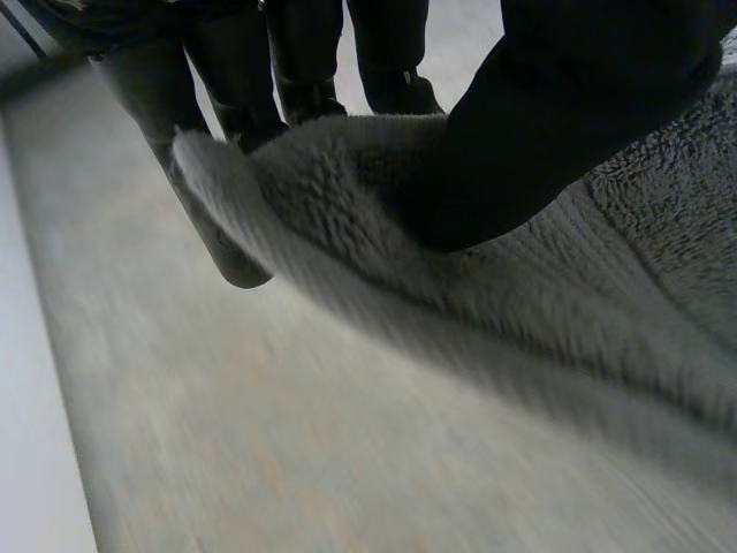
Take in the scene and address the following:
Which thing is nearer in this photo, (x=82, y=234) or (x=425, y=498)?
(x=425, y=498)

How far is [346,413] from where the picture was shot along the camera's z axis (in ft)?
1.915

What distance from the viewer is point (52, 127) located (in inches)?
41.70

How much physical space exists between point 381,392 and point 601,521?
28.0 centimetres

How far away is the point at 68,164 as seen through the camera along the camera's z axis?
3.196 ft

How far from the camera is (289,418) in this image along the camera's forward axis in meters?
0.592

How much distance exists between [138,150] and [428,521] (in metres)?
0.901

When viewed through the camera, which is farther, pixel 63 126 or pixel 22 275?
pixel 63 126

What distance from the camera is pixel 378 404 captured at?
582 millimetres

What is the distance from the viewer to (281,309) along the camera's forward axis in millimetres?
683

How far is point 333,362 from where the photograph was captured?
24.54 inches

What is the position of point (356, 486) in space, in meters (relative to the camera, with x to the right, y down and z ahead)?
(-0.016, 0.245, 0.535)

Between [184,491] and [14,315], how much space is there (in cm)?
41.4

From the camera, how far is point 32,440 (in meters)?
0.573

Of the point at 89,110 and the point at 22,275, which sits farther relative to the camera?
the point at 89,110

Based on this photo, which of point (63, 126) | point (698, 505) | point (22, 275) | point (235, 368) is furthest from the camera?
point (63, 126)

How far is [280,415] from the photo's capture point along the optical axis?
0.597 m

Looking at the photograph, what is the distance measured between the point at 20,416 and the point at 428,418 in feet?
1.734

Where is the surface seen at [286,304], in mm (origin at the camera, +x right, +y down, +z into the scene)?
(-126, 37, 686)

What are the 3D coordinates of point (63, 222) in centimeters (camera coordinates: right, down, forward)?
(-59.7, -11.2, 87.6)

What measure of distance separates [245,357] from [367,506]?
0.265 m

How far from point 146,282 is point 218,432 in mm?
309

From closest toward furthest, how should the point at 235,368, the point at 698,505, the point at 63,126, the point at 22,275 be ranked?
1. the point at 698,505
2. the point at 235,368
3. the point at 22,275
4. the point at 63,126
